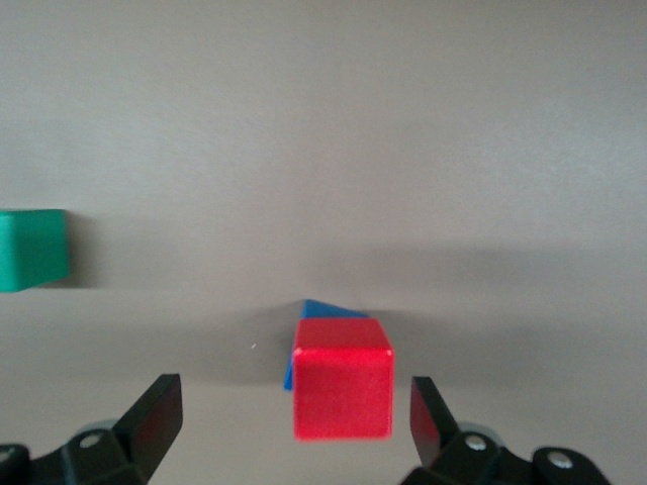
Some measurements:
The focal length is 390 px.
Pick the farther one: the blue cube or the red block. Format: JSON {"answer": "blue cube"}
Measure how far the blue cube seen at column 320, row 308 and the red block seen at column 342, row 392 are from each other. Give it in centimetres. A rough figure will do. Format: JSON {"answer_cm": 10}
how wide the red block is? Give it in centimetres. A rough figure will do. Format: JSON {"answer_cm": 5}
